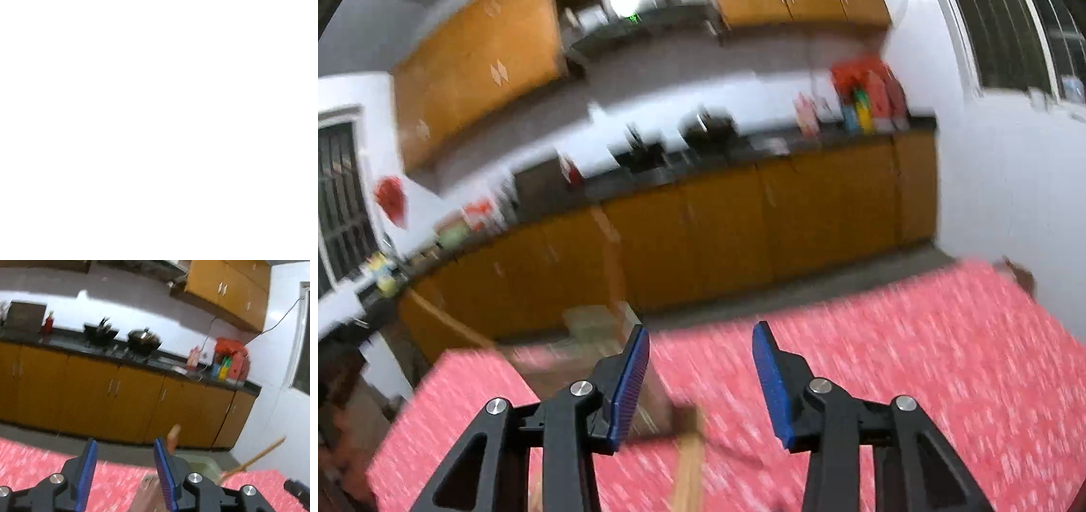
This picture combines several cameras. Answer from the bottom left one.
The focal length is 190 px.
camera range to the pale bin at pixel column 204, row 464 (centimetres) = 31.8
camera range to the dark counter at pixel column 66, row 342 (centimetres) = 131.8
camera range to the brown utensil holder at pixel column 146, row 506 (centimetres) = 23.9
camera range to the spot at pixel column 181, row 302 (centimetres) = 193.2
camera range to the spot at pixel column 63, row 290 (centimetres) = 152.3
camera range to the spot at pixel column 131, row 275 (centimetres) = 168.6
